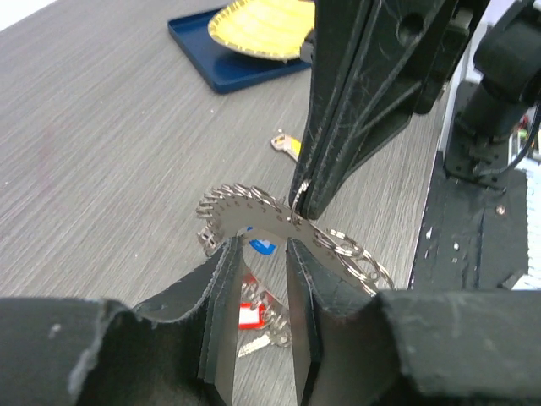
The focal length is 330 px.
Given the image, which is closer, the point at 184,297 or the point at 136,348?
the point at 136,348

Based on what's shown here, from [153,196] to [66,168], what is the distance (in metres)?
0.114

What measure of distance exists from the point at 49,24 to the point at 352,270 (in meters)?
0.665

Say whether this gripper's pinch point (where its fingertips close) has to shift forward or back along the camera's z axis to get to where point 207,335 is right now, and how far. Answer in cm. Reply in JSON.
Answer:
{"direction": "back", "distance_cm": 8.1}

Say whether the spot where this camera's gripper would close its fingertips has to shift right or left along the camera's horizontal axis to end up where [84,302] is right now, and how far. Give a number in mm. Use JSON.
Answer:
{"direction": "left", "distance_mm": 16}

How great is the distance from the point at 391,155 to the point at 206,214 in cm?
28.7

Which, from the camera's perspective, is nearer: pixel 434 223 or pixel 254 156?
pixel 434 223

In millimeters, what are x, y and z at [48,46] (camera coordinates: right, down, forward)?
(-351, -249, 518)

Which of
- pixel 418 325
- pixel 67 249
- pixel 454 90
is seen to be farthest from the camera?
pixel 454 90

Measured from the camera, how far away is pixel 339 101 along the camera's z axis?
0.425 ft

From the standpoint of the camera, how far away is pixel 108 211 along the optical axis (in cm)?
34.7

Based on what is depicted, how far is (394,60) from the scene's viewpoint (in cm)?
11.7

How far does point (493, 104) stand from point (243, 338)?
1.231 ft

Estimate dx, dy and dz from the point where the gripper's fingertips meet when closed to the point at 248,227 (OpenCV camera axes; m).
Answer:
(-0.009, -0.006, 0.031)

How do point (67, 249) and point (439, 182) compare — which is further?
point (439, 182)

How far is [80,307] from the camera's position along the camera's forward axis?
0.111ft

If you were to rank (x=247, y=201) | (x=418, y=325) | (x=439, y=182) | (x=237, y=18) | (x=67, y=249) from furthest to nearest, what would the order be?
(x=237, y=18) → (x=439, y=182) → (x=67, y=249) → (x=247, y=201) → (x=418, y=325)

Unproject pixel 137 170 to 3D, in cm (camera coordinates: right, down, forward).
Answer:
(-15.4, -4.0, 38.1)

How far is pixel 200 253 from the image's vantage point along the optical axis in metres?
0.324

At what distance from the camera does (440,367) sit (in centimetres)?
3.0

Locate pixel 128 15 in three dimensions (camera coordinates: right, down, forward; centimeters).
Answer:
(-25.3, -33.4, 58.0)

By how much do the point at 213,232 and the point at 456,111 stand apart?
40.4cm

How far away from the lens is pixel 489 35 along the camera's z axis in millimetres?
339

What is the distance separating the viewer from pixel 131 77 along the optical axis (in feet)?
1.574

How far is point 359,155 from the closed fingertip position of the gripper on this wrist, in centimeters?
6.3

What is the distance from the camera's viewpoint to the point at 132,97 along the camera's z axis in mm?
454

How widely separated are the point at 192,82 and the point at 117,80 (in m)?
0.107
